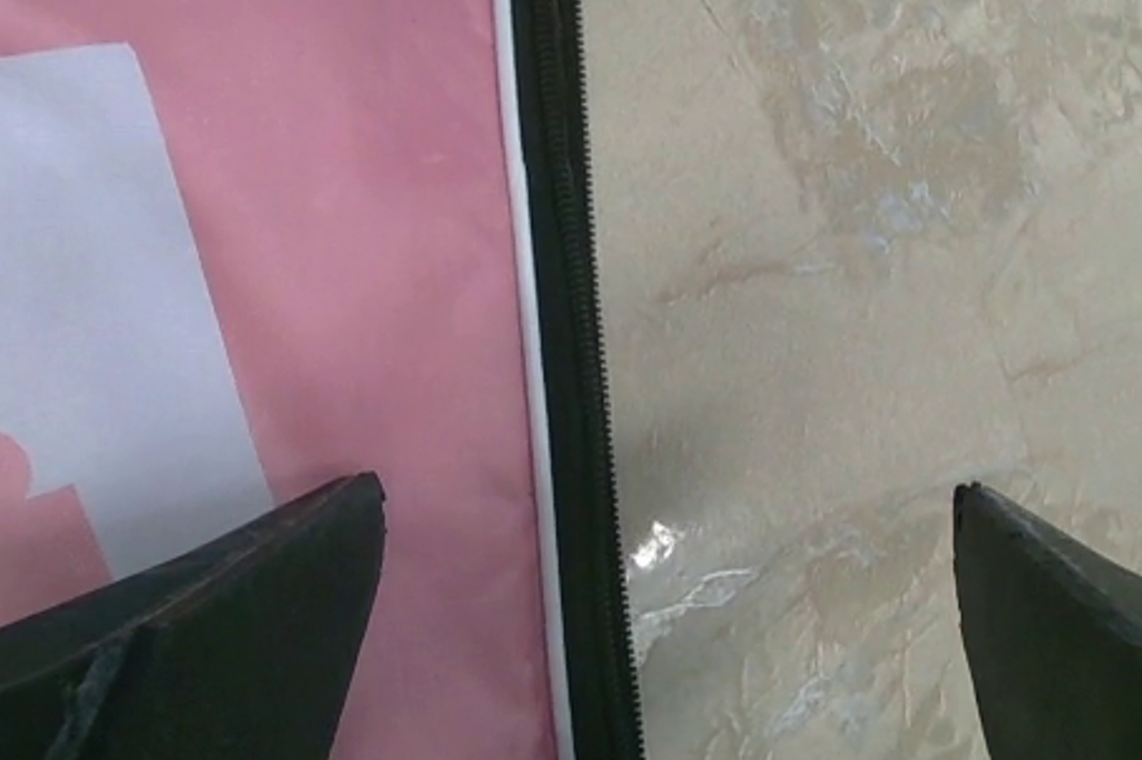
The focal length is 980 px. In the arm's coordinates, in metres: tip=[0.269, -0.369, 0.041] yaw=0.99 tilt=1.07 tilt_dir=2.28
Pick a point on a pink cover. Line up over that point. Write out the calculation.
Pink cover: at (205, 230)
Where the gripper would land: (590, 511)
Offset right in the image ≈ -0.065 m
Offset up in the image ≈ 0.041 m
Image right, in the arm's axes = (cos(yaw), sin(yaw)) = (cos(0.99), sin(0.99)) = (0.549, 0.836)
Image up, in the arm's axes = (-sin(yaw), cos(yaw)) = (-0.836, 0.549)
Move = offset right * image right + offset up * image up = -0.065 * (0.549, 0.836) + 0.041 * (-0.836, 0.549) = (-0.070, -0.032) m
New position = tip + move = (0.269, -0.369) + (-0.070, -0.032) = (0.199, -0.401) m
Distance to move = sqrt((-0.070)^2 + (-0.032)^2) = 0.077 m
Already lined up (within 0.02 m)? 0.077 >= 0.02, so no
